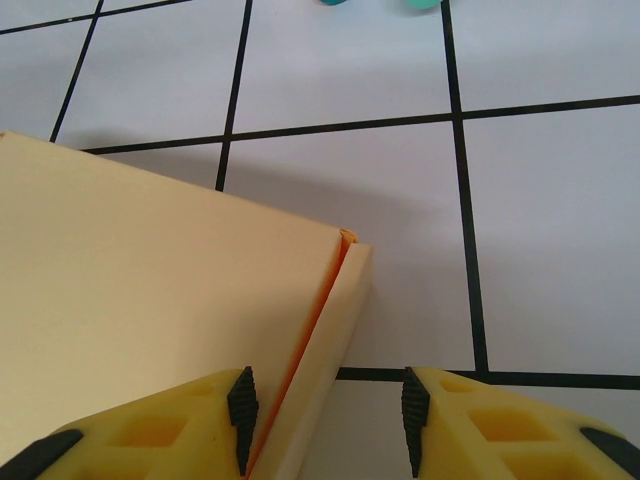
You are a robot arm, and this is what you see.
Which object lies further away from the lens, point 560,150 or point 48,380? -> point 560,150
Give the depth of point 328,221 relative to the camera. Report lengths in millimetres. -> 154 millimeters
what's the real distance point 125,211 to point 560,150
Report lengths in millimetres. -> 154 millimeters
